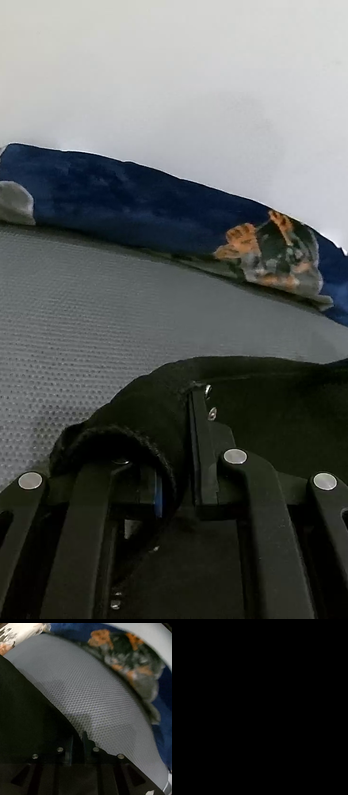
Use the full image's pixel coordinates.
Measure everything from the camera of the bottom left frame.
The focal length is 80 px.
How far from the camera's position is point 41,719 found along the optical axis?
0.12m

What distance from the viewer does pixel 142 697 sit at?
15.8 centimetres

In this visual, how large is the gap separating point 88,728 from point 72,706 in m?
0.05

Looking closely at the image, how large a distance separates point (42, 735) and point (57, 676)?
0.12 m

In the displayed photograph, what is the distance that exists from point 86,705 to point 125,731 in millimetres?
90

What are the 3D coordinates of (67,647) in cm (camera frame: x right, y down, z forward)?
(-5.1, -19.1, 19.4)

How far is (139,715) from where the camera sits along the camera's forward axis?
6.05 inches

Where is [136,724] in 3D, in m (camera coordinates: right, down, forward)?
(0.106, 0.031, 0.146)

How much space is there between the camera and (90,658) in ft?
0.60

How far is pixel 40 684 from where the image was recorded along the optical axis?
0.15m

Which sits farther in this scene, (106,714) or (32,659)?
(32,659)

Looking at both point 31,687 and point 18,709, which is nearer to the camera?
point 18,709

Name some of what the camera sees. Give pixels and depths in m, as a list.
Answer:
- pants [12,709]: 0.110 m

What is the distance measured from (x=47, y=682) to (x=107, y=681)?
0.13m

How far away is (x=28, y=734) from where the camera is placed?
10.8cm

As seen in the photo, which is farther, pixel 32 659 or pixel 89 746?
pixel 32 659

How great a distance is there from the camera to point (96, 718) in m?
0.14

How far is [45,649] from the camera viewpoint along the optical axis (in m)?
0.18
